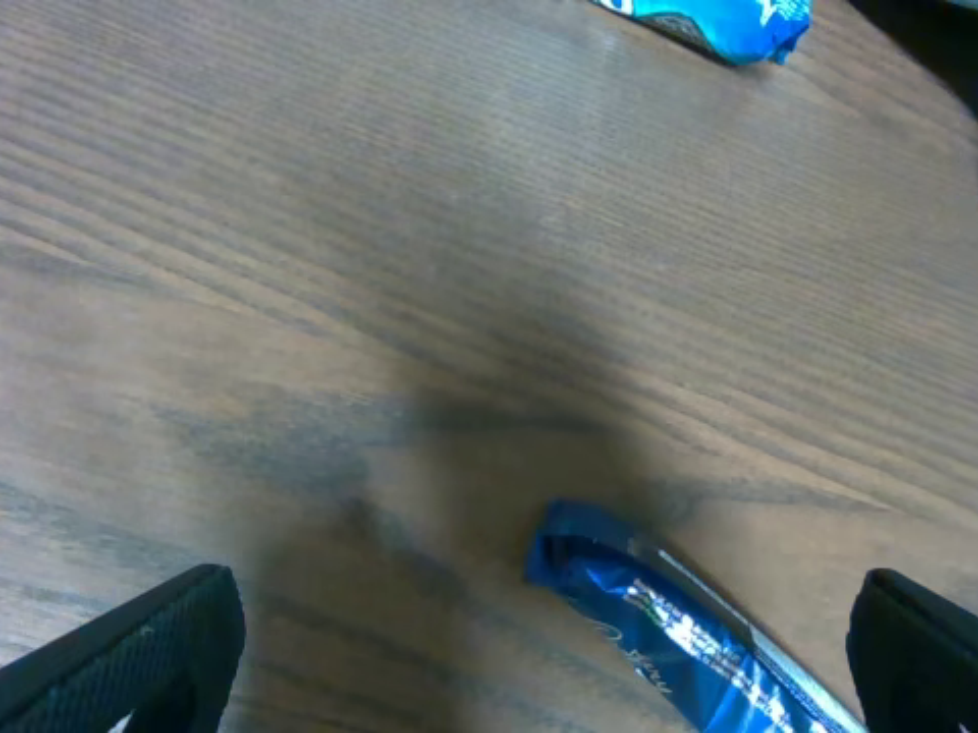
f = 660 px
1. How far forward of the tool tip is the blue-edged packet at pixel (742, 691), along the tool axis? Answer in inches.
2.0
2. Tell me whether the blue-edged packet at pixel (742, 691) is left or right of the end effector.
right
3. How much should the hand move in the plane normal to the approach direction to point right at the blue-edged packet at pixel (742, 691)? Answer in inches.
right: 2.2, then down: 3.4
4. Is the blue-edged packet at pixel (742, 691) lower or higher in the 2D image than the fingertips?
lower
